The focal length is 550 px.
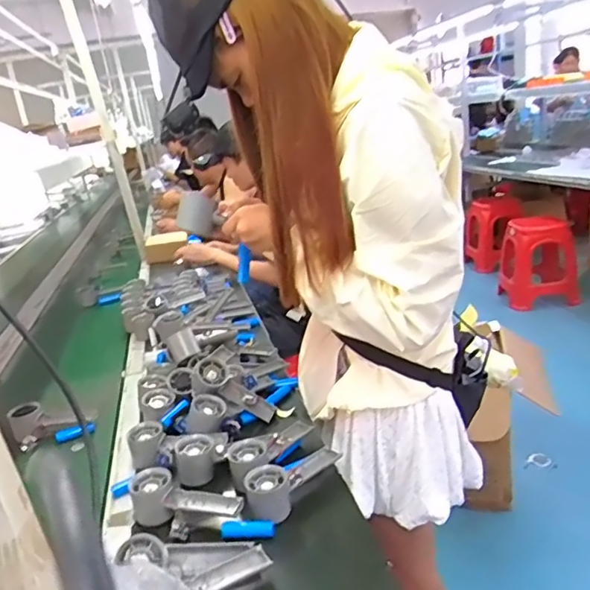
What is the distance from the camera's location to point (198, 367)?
0.941 meters

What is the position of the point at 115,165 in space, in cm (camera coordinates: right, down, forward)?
(-67.4, -48.7, 205.6)

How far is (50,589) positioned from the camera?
421 mm

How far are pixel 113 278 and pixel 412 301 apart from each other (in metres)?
1.690

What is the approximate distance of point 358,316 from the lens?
2.376 feet

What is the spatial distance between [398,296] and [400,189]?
0.135 meters

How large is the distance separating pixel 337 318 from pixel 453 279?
163mm

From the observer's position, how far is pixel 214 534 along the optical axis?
709 mm

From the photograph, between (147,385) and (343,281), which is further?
(147,385)

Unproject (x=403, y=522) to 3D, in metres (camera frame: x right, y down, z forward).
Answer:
(0.166, 0.348, 0.839)

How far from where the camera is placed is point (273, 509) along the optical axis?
728 millimetres

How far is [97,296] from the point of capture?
1710 millimetres

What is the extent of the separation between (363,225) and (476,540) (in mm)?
1401

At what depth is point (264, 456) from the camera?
79.6 cm

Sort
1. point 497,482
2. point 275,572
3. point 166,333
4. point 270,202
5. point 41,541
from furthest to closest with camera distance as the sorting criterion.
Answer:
point 497,482 → point 166,333 → point 270,202 → point 275,572 → point 41,541

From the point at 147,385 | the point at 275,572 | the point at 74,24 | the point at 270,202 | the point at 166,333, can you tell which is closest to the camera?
the point at 275,572

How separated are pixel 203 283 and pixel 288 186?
0.987 metres

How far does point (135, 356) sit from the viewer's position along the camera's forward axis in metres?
1.271

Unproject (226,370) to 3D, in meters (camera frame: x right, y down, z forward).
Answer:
(-0.121, 0.133, 0.962)

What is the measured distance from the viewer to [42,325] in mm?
1574

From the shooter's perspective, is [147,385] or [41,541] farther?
[147,385]

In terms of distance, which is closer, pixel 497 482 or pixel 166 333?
pixel 166 333

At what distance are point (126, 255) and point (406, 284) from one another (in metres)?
1.835
